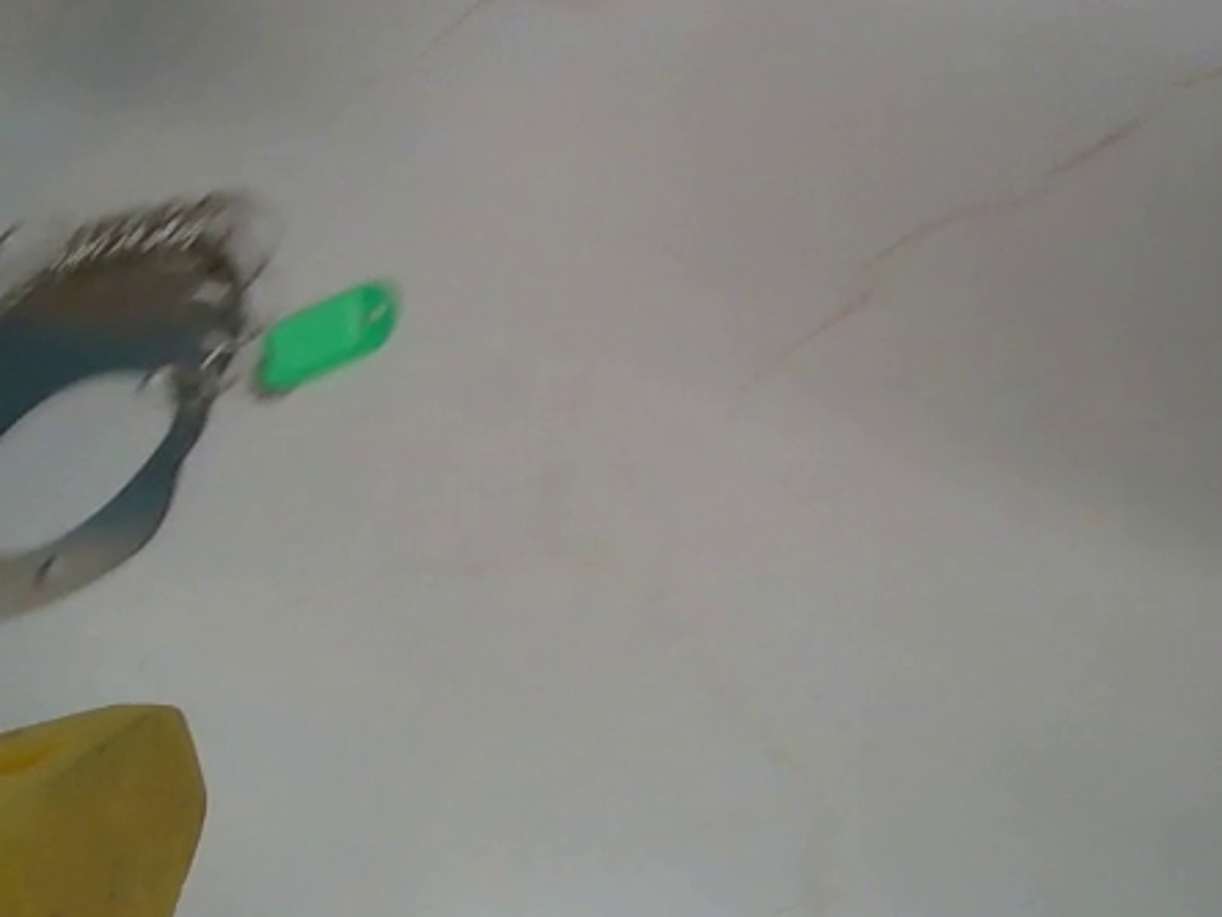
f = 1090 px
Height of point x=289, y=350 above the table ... 0 millimetres
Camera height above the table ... 215 millimetres
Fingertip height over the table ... 125 millimetres
